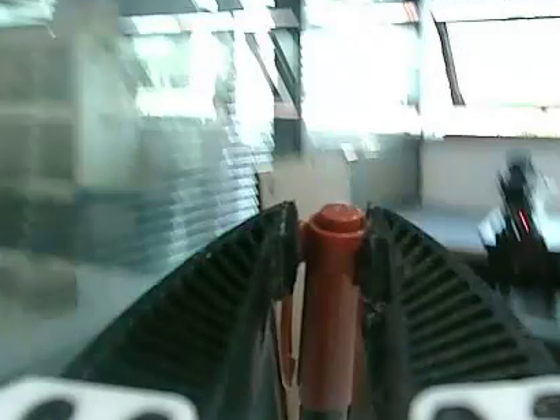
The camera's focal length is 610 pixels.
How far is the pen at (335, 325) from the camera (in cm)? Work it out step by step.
Actual size ≈ 1.2 cm
Opposite edges: (301, 325), (357, 326)
Apparent size = sqrt((357 - 301)^2 + (326 - 325)^2) = 56 px
Distance from the camera = focal length * actual size / apparent size = 610 * 1.2 / 56 = 13.1 cm
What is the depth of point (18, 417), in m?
0.072
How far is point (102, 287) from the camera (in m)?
1.010
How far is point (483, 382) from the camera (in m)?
0.085
